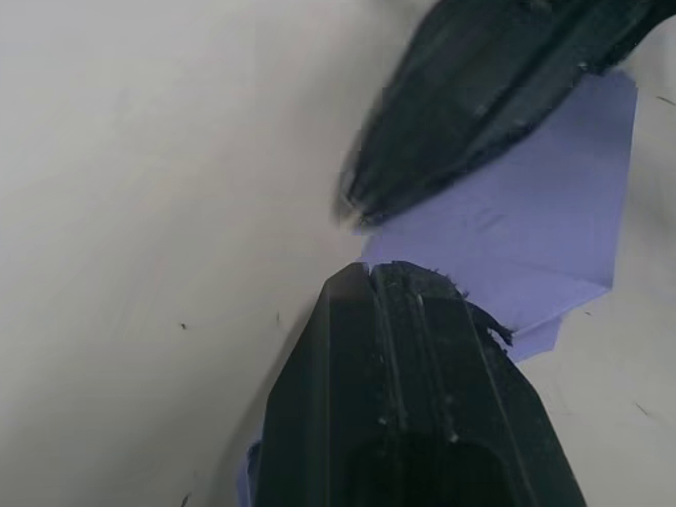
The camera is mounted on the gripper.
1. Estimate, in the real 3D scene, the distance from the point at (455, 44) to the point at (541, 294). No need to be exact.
Straight line: 5 cm.
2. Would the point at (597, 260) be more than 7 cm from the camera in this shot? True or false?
true
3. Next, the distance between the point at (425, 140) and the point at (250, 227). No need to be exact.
Best guess: 4 cm.
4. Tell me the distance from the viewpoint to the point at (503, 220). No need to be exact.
I'd say 11 cm.
